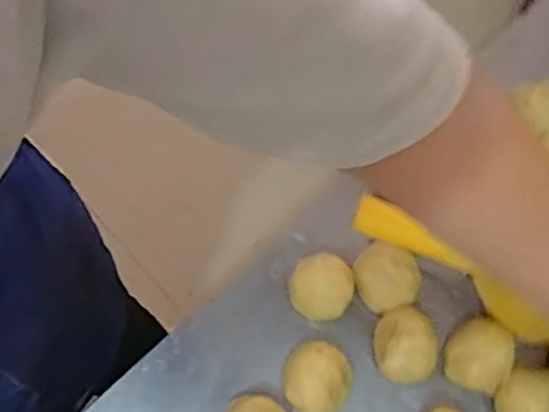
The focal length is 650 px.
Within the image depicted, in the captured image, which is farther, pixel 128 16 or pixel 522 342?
pixel 522 342

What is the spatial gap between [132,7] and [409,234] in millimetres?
313

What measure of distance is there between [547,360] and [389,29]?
0.355 metres

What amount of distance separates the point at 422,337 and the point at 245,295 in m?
0.160

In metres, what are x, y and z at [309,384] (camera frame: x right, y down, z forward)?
(0.028, 0.140, 0.510)

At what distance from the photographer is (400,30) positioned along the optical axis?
290 millimetres

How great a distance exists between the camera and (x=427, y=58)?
303 millimetres

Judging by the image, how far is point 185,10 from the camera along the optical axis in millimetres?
247

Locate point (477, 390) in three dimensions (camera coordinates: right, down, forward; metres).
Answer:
(0.167, 0.151, 0.529)

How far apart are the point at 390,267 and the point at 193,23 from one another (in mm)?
332

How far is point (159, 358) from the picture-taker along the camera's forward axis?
0.565 meters

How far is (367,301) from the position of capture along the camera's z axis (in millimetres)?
551

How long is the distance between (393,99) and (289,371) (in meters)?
0.282

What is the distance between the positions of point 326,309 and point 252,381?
89mm

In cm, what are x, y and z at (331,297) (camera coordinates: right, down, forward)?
(4.9, 7.7, 54.9)

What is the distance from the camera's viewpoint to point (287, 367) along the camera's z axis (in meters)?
0.521

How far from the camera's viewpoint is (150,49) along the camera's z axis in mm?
268

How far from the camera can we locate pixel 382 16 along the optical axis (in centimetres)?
28.0

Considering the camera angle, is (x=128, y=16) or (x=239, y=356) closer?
(x=128, y=16)

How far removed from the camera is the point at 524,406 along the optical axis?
0.498 m
